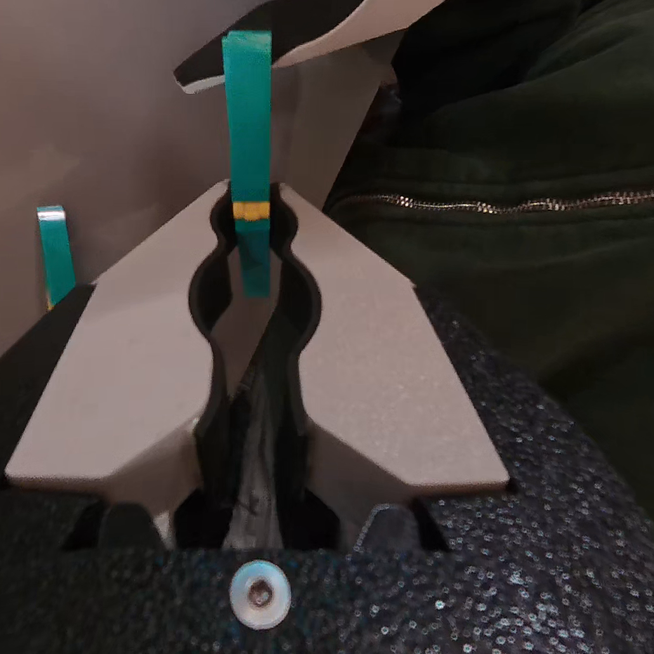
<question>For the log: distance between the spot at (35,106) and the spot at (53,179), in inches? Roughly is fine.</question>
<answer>Measured point to point, the spot at (35,106) and the spot at (53,179) are 1 inch apart.</answer>
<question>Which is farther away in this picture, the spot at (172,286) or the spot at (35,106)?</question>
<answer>Out of the spot at (172,286) and the spot at (35,106), the one further from the camera is the spot at (35,106).</answer>
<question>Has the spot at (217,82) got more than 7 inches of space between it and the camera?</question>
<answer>No.</answer>
